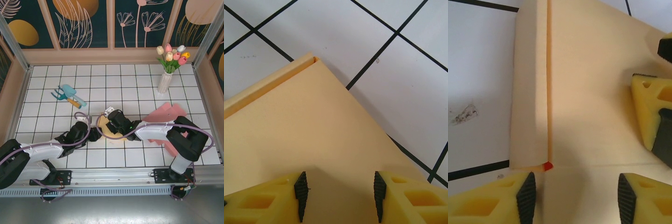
From the jaws, how far left or right is the box located at (x=586, y=76)? Reply in plain English. Something like 5 mm to the right.
Estimate how much forward motion is left before the fingertips draw level with the box located at (x=586, y=76). Reply in plain English. Still 47 mm.
